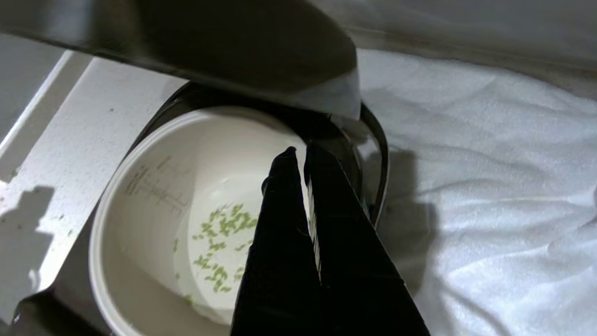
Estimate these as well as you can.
Q1. Tell me the distance from the viewpoint to the spot at pixel <24, 318>.
Options: 18.2 cm | 31.4 cm
A1. 31.4 cm

Q2. Distance from camera: which is greater, the spot at pixel <202, 329> or the spot at pixel <388, 27>?
Options: the spot at pixel <202, 329> | the spot at pixel <388, 27>
A2. the spot at pixel <388, 27>

Q3. What's the distance between the spot at pixel <449, 34> and the spot at pixel <529, 12>?
Options: 14.7 cm | 24.4 cm | 8.9 cm
A3. 8.9 cm

Q4. Distance between the spot at pixel <67, 65> and the spot at pixel <388, 27> please
Options: 29.4 cm | 7.2 cm | 14.5 cm | 59.3 cm
A4. 59.3 cm

Q5. Please give distance of the spot at pixel <24, 318> from the spot at pixel <152, 329>.
Options: 31.6 cm | 6.6 cm | 18.8 cm | 11.2 cm
A5. 11.2 cm

Q6. Along the viewing direction, how far away is the spot at pixel <529, 12>?
Options: 11.2 cm | 6.0 cm | 39.1 cm | 21.0 cm
A6. 39.1 cm

